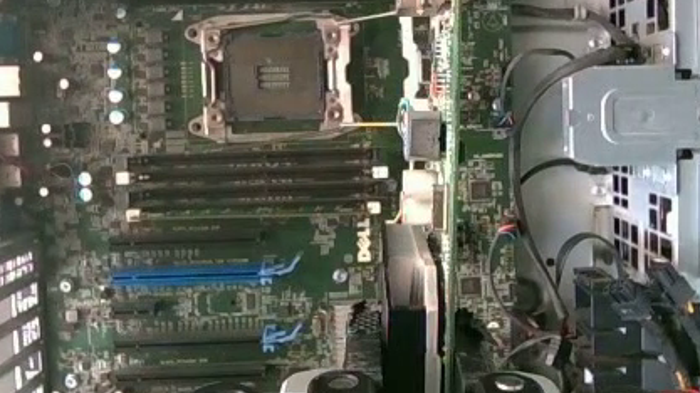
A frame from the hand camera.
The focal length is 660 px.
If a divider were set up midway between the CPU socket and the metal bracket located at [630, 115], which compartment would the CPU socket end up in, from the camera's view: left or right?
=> left
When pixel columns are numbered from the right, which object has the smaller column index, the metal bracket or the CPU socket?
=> the metal bracket
